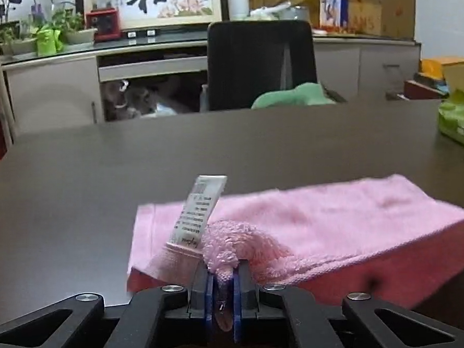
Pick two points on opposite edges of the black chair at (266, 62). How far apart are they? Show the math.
True size ≈ 45.4 cm
Edge pixels: (207, 67), (315, 59)
Apparent size = √((315 - 207)² + (67 - 59)²) = 108 px
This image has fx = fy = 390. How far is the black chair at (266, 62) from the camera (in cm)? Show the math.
Depth = focal length · true size / apparent size = 390 · 45.4 / 108 = 163.9 cm
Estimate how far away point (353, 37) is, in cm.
181.6
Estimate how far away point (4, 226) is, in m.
0.398
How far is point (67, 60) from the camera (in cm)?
155.7
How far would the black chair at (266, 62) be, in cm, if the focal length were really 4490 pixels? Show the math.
Depth = focal length · true size / apparent size = 4490 · 45.4 / 108 = 1887.5 cm
